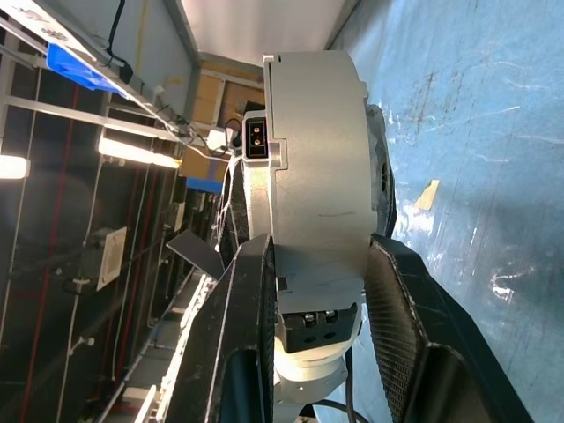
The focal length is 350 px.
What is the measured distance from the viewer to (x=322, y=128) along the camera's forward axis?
9.3cm

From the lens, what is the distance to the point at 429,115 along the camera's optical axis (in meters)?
0.30

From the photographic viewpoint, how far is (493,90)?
0.733ft

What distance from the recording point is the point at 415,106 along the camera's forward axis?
13.03 inches

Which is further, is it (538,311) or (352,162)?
(538,311)

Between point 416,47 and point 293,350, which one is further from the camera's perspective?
point 416,47

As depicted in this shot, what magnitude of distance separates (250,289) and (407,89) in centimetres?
35.2

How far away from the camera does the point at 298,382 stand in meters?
0.21

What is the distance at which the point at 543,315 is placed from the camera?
0.504 ft

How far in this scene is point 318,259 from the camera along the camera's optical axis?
0.313 feet

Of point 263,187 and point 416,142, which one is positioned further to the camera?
point 416,142

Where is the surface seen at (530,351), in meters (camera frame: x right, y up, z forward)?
(0.112, -0.061, 0.156)

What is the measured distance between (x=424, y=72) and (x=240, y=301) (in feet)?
1.10

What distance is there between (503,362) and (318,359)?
9.1 centimetres

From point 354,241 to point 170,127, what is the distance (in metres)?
1.15

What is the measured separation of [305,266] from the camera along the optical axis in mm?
96

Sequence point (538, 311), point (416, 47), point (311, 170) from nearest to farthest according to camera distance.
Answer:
point (311, 170), point (538, 311), point (416, 47)

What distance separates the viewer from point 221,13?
95.8cm

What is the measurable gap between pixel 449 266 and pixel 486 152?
0.07 m

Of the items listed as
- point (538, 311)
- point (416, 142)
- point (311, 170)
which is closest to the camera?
point (311, 170)

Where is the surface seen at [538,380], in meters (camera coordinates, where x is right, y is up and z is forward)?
(0.111, -0.071, 0.149)

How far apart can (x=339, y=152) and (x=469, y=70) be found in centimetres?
22.4

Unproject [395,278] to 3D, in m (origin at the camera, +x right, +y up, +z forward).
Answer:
(0.024, -0.014, 0.074)
